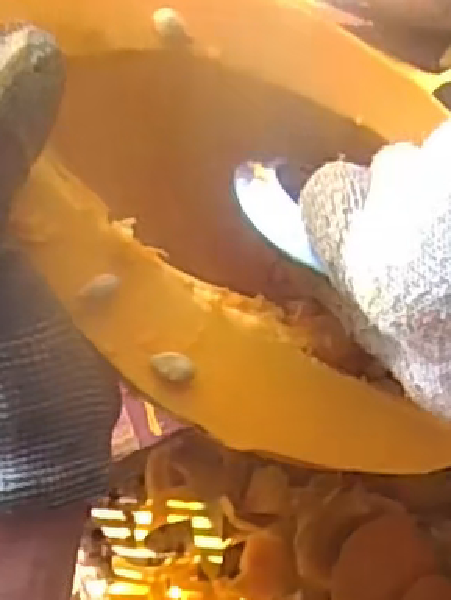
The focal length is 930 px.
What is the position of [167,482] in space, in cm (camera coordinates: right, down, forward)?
(-4.4, 13.7, 69.0)

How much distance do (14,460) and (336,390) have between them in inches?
3.92

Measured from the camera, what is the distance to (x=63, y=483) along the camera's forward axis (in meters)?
0.24

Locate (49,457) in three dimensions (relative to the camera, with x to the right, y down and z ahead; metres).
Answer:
(-0.044, 0.040, 0.233)

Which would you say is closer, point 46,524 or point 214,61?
point 46,524

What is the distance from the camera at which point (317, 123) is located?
0.937ft

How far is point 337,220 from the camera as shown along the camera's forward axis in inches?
9.48

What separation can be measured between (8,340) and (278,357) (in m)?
0.08

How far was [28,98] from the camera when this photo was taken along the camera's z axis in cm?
23.4

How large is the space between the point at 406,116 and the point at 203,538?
43.5cm

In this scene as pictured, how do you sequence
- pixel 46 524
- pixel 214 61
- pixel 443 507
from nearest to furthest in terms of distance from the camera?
1. pixel 46 524
2. pixel 214 61
3. pixel 443 507

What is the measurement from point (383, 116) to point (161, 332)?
96mm

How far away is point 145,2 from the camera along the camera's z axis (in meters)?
0.26

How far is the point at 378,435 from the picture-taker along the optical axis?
0.28 meters

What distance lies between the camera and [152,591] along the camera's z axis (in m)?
0.66

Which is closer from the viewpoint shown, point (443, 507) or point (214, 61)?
point (214, 61)

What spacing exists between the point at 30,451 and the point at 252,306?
8.1 cm

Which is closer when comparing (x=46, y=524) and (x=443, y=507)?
(x=46, y=524)

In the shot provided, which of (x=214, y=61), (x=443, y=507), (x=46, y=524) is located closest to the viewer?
(x=46, y=524)

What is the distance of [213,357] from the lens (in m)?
0.26

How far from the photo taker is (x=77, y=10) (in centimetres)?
25.5

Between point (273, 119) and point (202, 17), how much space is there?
3.4 centimetres

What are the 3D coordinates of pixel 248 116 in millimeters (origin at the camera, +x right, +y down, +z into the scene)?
(7, -53, 283)
